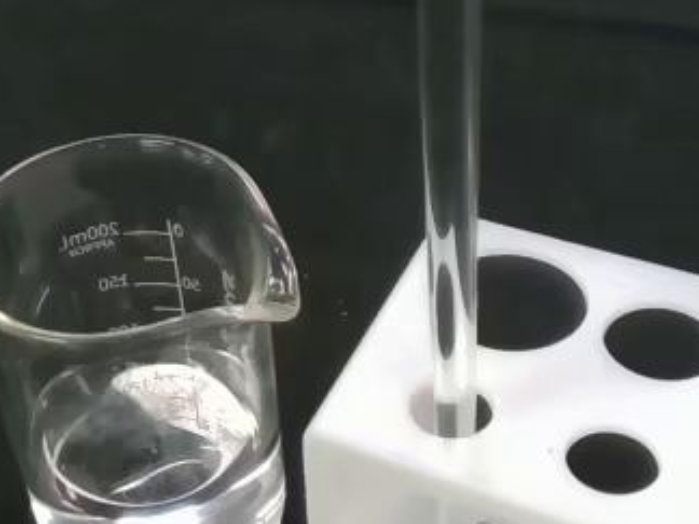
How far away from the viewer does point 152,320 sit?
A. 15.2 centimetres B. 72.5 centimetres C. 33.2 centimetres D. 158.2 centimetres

C

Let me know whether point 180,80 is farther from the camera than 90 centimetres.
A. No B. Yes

A

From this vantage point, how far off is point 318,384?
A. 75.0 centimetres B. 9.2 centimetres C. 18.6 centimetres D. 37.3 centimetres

D

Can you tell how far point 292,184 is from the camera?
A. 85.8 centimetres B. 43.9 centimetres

B

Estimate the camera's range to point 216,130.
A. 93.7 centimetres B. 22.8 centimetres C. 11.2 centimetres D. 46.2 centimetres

D

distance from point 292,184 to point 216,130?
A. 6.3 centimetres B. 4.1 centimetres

B

